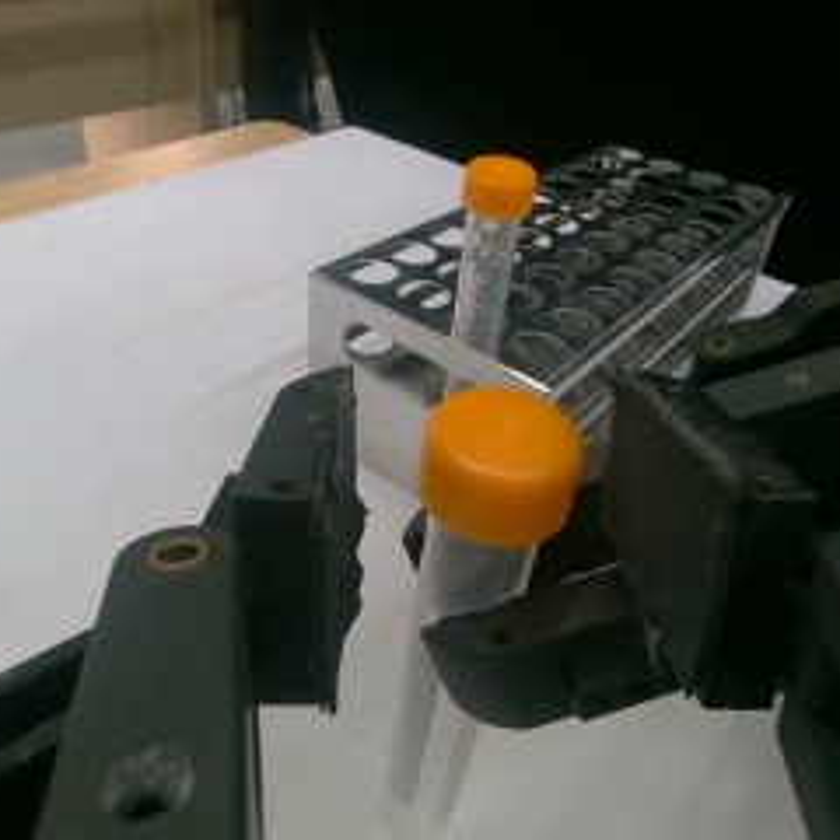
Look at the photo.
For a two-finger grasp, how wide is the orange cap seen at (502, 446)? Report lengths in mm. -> ~19 mm
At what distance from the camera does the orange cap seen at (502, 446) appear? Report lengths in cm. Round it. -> ~10 cm
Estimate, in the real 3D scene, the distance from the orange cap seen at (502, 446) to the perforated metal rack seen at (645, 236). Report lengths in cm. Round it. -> ~26 cm
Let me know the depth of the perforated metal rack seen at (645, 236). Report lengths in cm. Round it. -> ~32 cm
